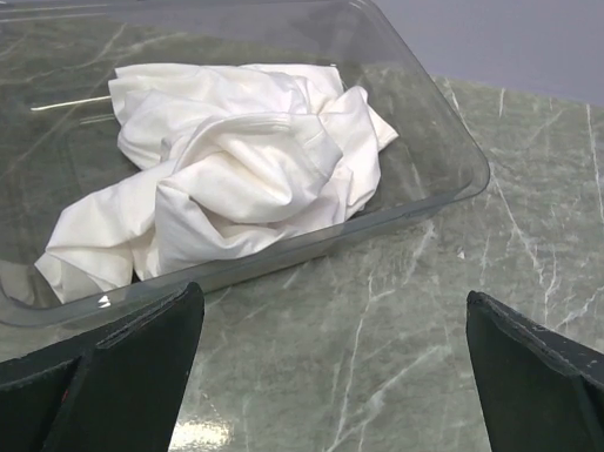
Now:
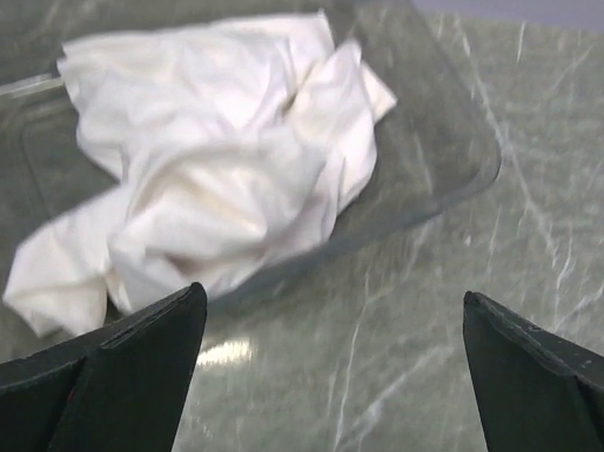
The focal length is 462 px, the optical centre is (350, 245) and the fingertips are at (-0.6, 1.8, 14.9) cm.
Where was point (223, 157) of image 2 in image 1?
[258, 135]
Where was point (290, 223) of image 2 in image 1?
[309, 205]
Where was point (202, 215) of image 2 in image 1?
[238, 178]
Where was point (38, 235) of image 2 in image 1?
[82, 200]
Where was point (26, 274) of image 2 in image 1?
[68, 230]
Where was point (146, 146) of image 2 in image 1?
[186, 134]
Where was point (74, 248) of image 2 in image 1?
[114, 212]
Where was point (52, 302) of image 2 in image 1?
[87, 259]
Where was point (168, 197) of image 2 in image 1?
[210, 160]
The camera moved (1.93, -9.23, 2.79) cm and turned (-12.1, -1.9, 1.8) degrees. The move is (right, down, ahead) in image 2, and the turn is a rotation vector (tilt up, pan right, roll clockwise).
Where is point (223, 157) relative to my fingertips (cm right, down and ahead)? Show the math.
In image 1: (258, 135)
Lens distortion: small
With the camera's turn undone = (258, 135) rotated by (12.1, 1.9, -1.8) degrees = (262, 29)
Shift in y = 29 - 157 = -128 px
Pixels from centre = 29 - 245 = -216 px
Depth = (focal length * move down - pixels from centre * move ahead) / shift = (462 * (-9.23) - (-216) * 2.79) / (-128) = (-4264.26 - (-602.64)) / (-128) = -3661.62 / (-128) = 28.6 cm
Right of the camera = (x - centre x) * depth / focal length = (223 - 350) * 28.6 / 462 = -7.9 cm
Down from the camera = (y - centre y) * depth / focal length = (157 - 245) * 28.6 / 462 = -5.4 cm
Offset = (right, down, depth) - fingertips = (-7.9, -5.4, 28.6) - (-0.6, 1.8, 14.9) = (-7.3, -7.2, 13.7) cm
Between the fingers? no
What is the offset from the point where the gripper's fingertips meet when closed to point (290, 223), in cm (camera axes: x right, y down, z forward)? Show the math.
In image 1: (309, 205)
Lens distortion: small
With the camera's turn undone = (309, 205) rotated by (12.1, 1.9, -1.8) degrees = (320, 105)
Shift in y = 105 - 223 = -118 px
Pixels from centre = 105 - 245 = -140 px
Depth = (focal length * move down - pixels from centre * move ahead) / shift = (462 * (-9.23) - (-140) * 2.79) / (-118) = (-4264.26 - (-390.6)) / (-118) = -3873.66 / (-118) = 32.8 cm
Right of the camera = (x - centre x) * depth / focal length = (290 - 350) * 32.8 / 462 = -4.3 cm
Down from the camera = (y - centre y) * depth / focal length = (223 - 245) * 32.8 / 462 = -1.6 cm
Offset = (right, down, depth) - fingertips = (-4.3, -1.6, 32.8) - (-0.6, 1.8, 14.9) = (-3.7, -3.4, 17.9) cm
Between the fingers? no
